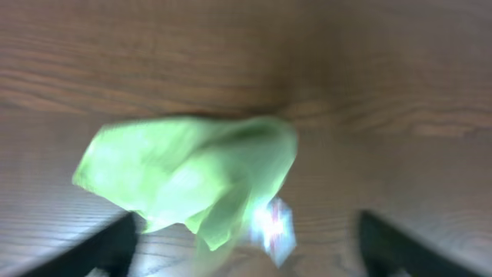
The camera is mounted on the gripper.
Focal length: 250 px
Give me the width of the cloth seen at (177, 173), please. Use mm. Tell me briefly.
Close to 138 millimetres.
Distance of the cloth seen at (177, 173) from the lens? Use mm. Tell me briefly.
312 millimetres from the camera.
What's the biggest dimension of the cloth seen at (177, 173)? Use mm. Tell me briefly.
266 millimetres or so.
